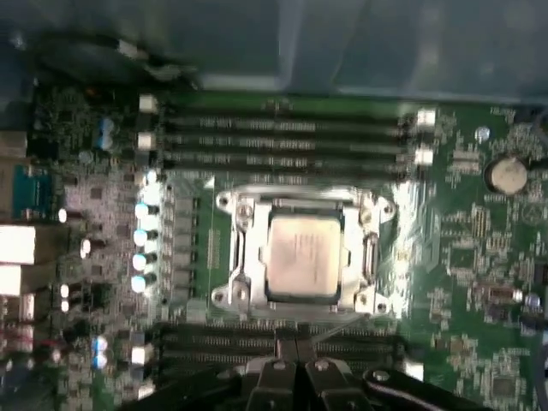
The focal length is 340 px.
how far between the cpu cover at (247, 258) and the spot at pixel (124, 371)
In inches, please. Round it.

Close to 4 inches.

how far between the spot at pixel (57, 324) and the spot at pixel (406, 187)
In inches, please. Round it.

Close to 9 inches.

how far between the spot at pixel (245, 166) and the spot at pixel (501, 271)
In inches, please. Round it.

Close to 6 inches.

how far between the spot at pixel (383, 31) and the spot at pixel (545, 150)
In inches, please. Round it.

Close to 5 inches.

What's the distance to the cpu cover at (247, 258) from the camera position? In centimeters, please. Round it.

The cpu cover at (247, 258) sits about 19 centimeters away.

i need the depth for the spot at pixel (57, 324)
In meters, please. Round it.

The spot at pixel (57, 324) sits about 0.20 meters away.

